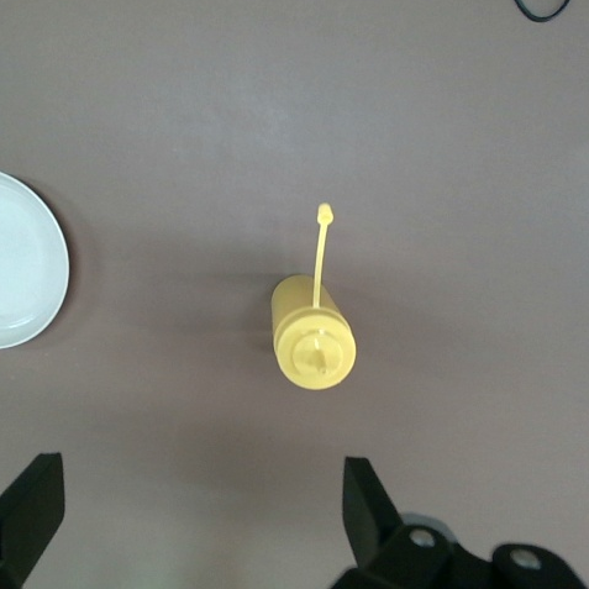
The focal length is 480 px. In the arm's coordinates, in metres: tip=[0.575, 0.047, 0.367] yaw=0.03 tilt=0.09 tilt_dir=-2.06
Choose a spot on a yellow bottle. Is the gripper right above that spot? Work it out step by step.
Yellow bottle: pixel (314, 338)
Spot straight below the gripper: (240, 283)
Gap right in the image ~ 0.060 m
Gap up in the image ~ -0.012 m
Image right, in the arm's axes = (cos(yaw), sin(yaw)) = (cos(0.03), sin(0.03)) = (1.000, 0.030)
Image up, in the arm's axes = (-sin(yaw), cos(yaw)) = (-0.030, 1.000)
Move = gap right * image right + gap up * image up = 0.060 * (1.000, 0.030) + (-0.012) * (-0.030, 1.000) = (0.060, -0.010) m
New position = tip + move = (0.575, 0.047) + (0.060, -0.010) = (0.635, 0.037) m
Distance to move = sqrt(0.060**2 + (-0.010)**2) = 0.061 m
Lined up (within 0.02 m)? 0.061 >= 0.02, so no
